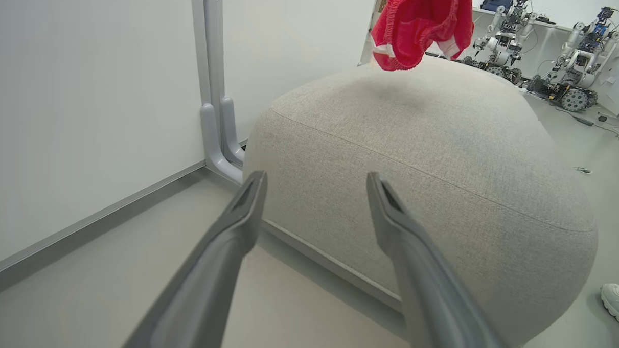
Prompt: Distance of the grey seat at (416, 153) from camera < 10 inches?
Response: no

Prompt: Distance of the grey post at (215, 91) from camera < 50 inches?
Response: yes

Prompt: Distance of the spot at (317, 21) from camera < 86 inches?
Response: yes

